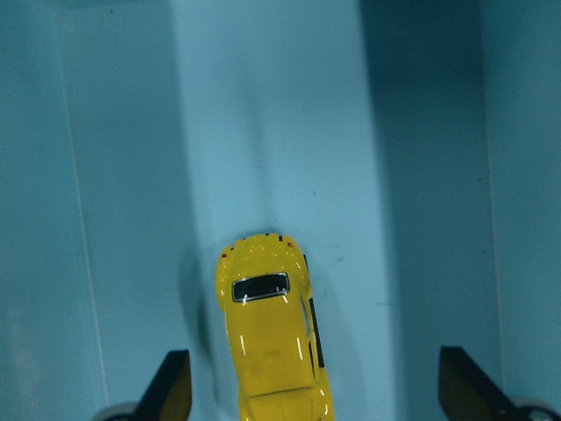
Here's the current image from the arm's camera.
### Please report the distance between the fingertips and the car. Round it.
0.04m

